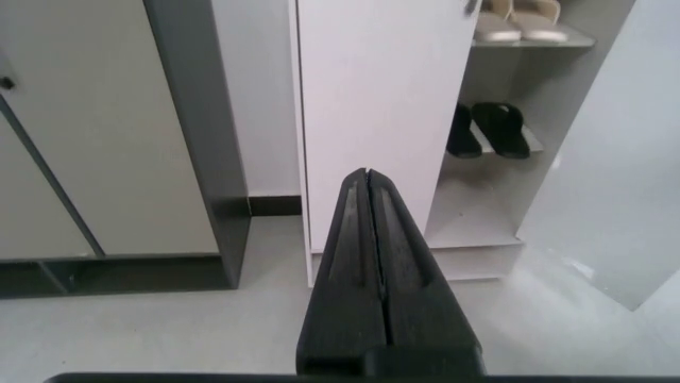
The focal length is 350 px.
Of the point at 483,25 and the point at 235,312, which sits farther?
the point at 235,312

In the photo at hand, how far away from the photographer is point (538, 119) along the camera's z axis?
72.4 cm

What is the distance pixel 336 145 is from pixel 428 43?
0.694 feet

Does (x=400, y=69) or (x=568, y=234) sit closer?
(x=400, y=69)

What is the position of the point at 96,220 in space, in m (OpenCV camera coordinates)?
(-0.478, 0.044, 0.683)

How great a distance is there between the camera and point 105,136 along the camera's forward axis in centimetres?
56.1

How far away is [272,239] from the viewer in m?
0.980

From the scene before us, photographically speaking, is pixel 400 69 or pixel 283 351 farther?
pixel 283 351

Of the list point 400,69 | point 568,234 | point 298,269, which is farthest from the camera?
point 298,269

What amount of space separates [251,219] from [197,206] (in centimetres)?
37.8

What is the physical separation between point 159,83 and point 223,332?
0.553 metres

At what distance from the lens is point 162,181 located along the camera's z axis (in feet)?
2.049

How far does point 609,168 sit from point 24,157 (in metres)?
1.000

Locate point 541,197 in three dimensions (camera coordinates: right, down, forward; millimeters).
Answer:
(416, -2, 709)

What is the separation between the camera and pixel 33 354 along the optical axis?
29.58 inches

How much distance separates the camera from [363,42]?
487 mm

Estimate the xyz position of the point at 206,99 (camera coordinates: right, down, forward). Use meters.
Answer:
(-0.247, -0.185, 0.650)

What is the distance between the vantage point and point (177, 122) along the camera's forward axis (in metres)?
0.549

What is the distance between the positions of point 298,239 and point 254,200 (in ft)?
0.577

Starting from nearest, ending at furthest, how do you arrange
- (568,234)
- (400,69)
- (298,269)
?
1. (400,69)
2. (568,234)
3. (298,269)

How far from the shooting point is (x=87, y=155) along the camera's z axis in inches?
23.02

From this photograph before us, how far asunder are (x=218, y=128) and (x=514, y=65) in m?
0.683

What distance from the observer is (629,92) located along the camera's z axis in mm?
535
